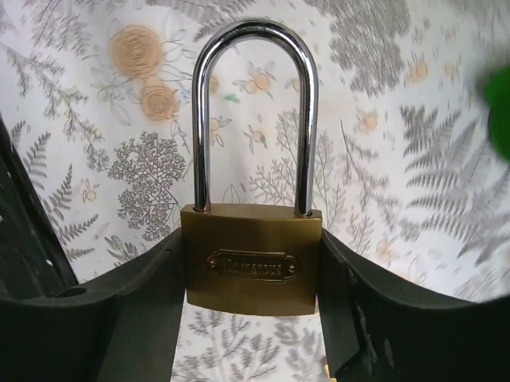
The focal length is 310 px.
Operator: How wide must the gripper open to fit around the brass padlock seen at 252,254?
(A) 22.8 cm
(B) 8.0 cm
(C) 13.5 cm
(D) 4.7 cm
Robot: D
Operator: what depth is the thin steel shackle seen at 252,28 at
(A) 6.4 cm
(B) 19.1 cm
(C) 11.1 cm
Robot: C
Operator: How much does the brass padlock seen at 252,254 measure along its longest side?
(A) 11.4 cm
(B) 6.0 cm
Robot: A
